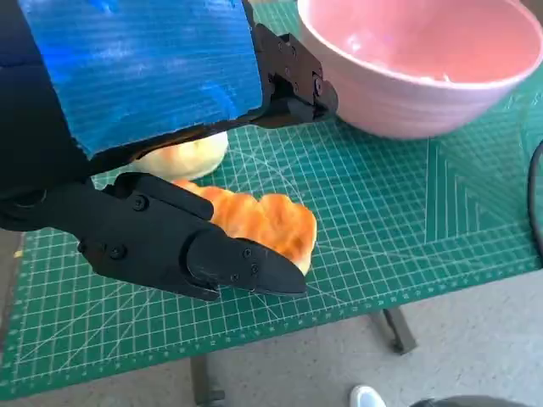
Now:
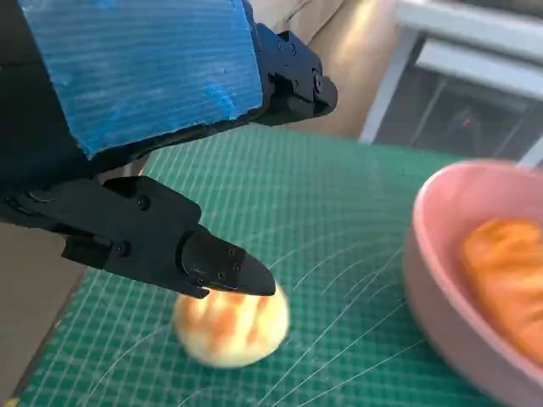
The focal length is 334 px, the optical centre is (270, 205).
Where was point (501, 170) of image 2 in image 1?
out of view
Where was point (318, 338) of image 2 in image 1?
[256, 148]
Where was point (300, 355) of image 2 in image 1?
[244, 161]
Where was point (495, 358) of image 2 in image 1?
[366, 79]
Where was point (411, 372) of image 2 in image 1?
[332, 149]
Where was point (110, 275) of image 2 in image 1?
hidden
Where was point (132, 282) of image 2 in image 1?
hidden
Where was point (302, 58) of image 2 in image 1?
on the gripper
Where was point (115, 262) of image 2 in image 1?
on the gripper
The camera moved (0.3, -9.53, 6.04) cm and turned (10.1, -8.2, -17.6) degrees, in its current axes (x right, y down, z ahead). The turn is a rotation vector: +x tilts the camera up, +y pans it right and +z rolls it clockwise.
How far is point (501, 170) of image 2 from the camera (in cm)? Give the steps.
In image 1: out of view, so can't triangulate
Depth by eye ≈ 29.3 cm
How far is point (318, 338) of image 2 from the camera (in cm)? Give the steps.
In image 1: (256, 148)
Lens distortion: small
Corrected for the turn = (256, 148) rotated by (-10.1, 8.2, 17.6) degrees = (312, 212)
Shift in y = 212 − 338 = -126 px
Pixels from centre = 212 − 205 = 7 px
Depth = (focal length × move down − pixels from centre × move ahead) / shift = (334 × (-9.53) − 7 × 6.04) / (-126) = (-3183.02 − 42.28) / (-126) = -3225.3 / (-126) = 25.6 cm
